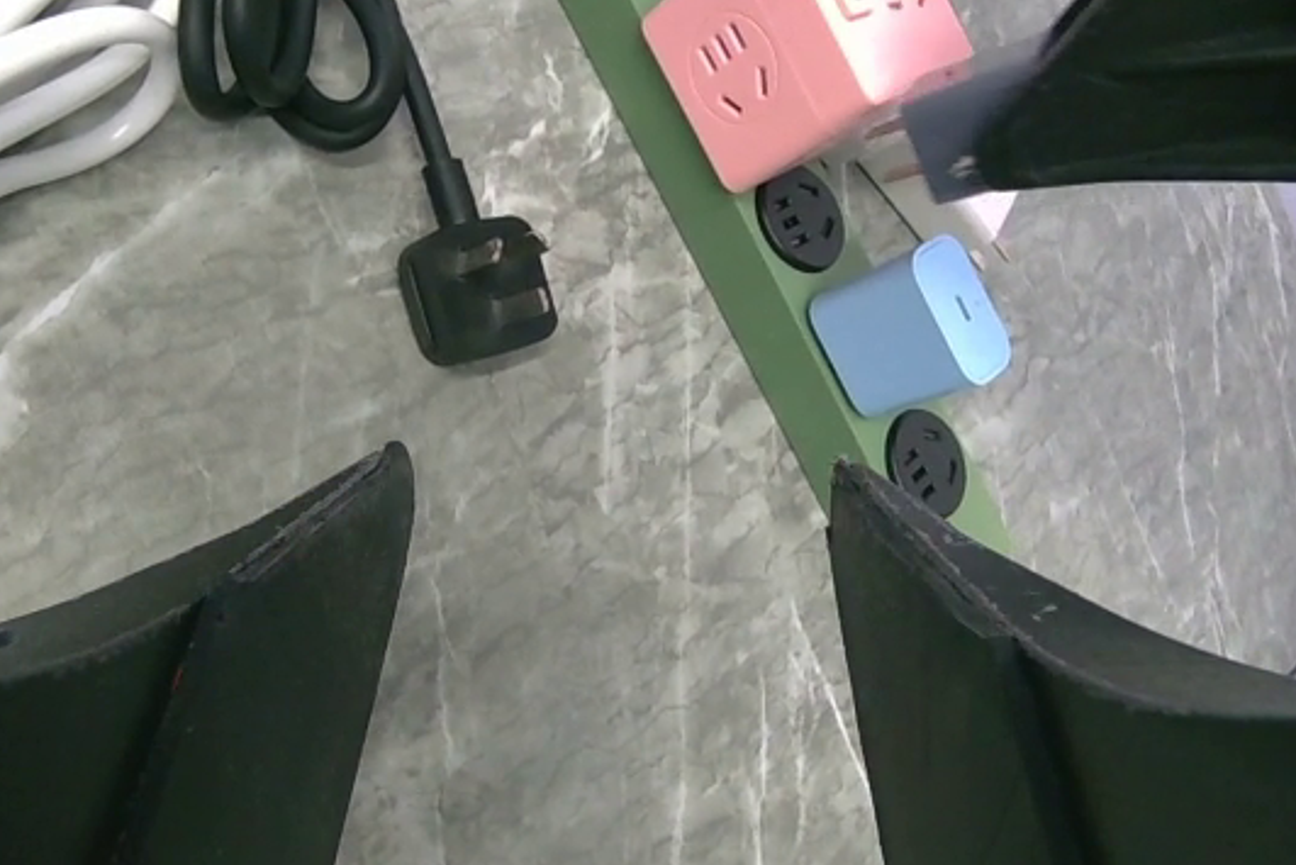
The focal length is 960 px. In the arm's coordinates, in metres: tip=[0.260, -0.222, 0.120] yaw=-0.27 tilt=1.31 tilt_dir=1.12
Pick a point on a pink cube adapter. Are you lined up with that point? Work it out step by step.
Pink cube adapter: at (814, 18)
Going straight down, the gripper lands at: (381, 566)
Gap right in the image ≈ 0.062 m
Gap up in the image ≈ 0.132 m
Image right, in the arm's axes = (cos(yaw), sin(yaw)) = (cos(-0.27), sin(-0.27)) = (0.964, -0.267)
Image up, in the arm's axes = (-sin(yaw), cos(yaw)) = (0.267, 0.964)
Move = gap right × image right + gap up × image up = 0.062 × (0.964, -0.267) + 0.132 × (0.267, 0.964) = (0.095, 0.111) m
Goal = tip + move = (0.260, -0.222) + (0.095, 0.111) = (0.355, -0.111) m
Distance to move = √(0.095² + 0.111²) = 0.146 m
Lined up (within 0.02 m)? 0.146 ≥ 0.02, so no
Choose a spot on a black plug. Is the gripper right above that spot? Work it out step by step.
Black plug: at (473, 278)
Going straight down, the gripper lands at: (381, 566)
Gap right in the image ≈ 0.006 m
Gap up in the image ≈ 0.070 m
Image right, in the arm's axes = (cos(yaw), sin(yaw)) = (cos(-0.27), sin(-0.27)) = (0.964, -0.267)
Image up, in the arm's axes = (-sin(yaw), cos(yaw)) = (0.267, 0.964)
Move = gap right × image right + gap up × image up = 0.006 × (0.964, -0.267) + 0.070 × (0.267, 0.964) = (0.024, 0.066) m
Goal = tip + move = (0.260, -0.222) + (0.024, 0.066) = (0.284, -0.156) m
Distance to move = √(0.024² + 0.066²) = 0.070 m
Lined up (within 0.02 m)? 0.070 ≥ 0.02, so no
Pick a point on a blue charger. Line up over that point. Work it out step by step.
Blue charger: at (912, 335)
Going straight down, the gripper lands at: (381, 566)
Gap right in the image ≈ 0.120 m
Gap up in the image ≈ 0.069 m
Image right, in the arm's axes = (cos(yaw), sin(yaw)) = (cos(-0.27), sin(-0.27)) = (0.964, -0.267)
Image up, in the arm's axes = (-sin(yaw), cos(yaw)) = (0.267, 0.964)
Move = gap right × image right + gap up × image up = 0.120 × (0.964, -0.267) + 0.069 × (0.267, 0.964) = (0.134, 0.034) m
Goal = tip + move = (0.260, -0.222) + (0.134, 0.034) = (0.394, -0.188) m
Distance to move = √(0.134² + 0.034²) = 0.138 m
Lined up already (within 0.02 m)? 0.138 ≥ 0.02, so no
